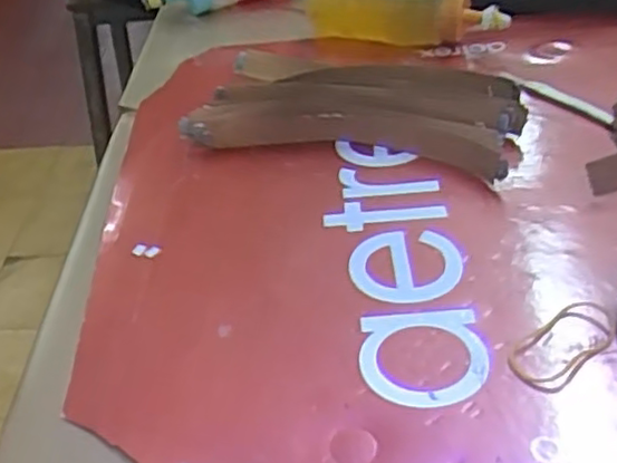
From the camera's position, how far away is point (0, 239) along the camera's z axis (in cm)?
153.7

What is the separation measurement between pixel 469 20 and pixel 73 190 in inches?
49.47

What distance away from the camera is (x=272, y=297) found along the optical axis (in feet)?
1.213

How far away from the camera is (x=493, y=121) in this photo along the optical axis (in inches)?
17.37

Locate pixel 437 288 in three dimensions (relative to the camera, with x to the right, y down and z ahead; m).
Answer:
(0.062, 0.027, 0.363)

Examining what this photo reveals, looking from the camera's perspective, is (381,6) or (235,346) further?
(381,6)

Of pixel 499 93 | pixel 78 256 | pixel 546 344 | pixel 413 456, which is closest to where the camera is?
pixel 413 456

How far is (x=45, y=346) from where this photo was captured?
1.160 feet

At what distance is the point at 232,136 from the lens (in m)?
0.465

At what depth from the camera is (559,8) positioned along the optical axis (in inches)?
21.99

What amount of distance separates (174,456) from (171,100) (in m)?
0.280

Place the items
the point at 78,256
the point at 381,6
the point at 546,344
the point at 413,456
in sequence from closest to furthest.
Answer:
the point at 413,456, the point at 546,344, the point at 78,256, the point at 381,6

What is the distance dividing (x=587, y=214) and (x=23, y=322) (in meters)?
1.196

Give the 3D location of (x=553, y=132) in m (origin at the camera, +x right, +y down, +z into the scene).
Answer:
(0.147, -0.059, 0.459)

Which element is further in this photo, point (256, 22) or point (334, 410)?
point (256, 22)

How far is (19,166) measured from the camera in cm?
165.1

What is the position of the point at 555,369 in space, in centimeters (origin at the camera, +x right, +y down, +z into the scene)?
(10.4, 5.9, 32.3)

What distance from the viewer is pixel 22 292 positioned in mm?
1424

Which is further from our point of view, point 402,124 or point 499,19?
point 499,19

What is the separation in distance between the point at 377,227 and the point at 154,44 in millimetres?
280

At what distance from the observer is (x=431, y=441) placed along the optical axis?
0.986 feet

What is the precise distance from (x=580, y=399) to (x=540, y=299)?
5.6 centimetres

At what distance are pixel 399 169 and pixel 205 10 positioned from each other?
0.963 ft
